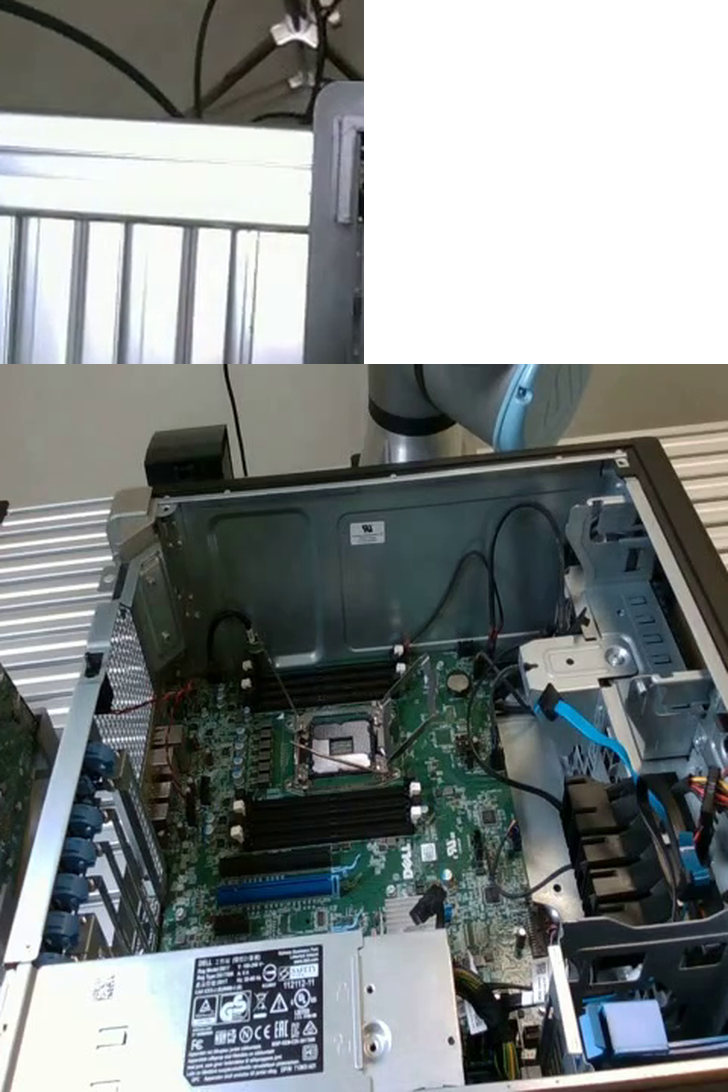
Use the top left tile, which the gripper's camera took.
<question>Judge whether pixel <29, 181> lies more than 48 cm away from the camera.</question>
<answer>no</answer>
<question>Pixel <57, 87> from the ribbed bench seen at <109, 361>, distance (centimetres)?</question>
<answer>93.7 cm</answer>
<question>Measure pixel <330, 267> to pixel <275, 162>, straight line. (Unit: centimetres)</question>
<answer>4.3 cm</answer>
